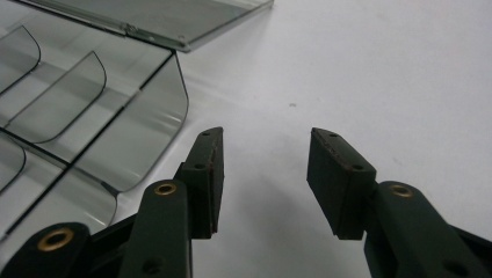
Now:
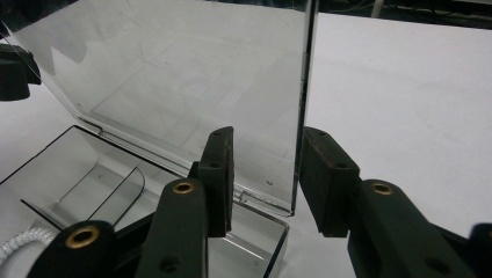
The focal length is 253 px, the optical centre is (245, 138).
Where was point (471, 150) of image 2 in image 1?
[400, 25]
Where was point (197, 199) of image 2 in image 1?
on the gripper
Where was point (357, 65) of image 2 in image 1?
out of view
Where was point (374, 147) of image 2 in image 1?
[304, 23]
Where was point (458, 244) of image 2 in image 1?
on the gripper
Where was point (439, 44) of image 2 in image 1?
out of view
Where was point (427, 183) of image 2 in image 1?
[352, 52]
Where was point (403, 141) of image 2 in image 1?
[335, 19]
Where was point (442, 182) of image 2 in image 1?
[367, 51]
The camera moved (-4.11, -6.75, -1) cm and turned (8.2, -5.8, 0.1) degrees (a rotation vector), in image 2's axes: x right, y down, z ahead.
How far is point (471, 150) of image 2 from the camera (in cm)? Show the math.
Same point in image 1: (400, 25)
Lens distortion: small
Without the rotation = (400, 25) rotated by (-8.2, 5.8, -0.1) degrees = (428, 60)
Disparity in y = 60 − 150 = -90 px
Pixels from centre = 60 − 138 = -78 px
Depth = (focal length × move down − pixels from centre × move ahead) / disparity = (253 × (-6.75) − (-78) × (-1)) / (-90) = (-1707.75 − 78) / (-90) = -1785.75 / (-90) = 19.8 cm
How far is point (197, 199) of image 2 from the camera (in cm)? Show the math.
Same point in image 1: it moves with the camera, so can't triangulate
Estimated depth ≈ 6.4 cm
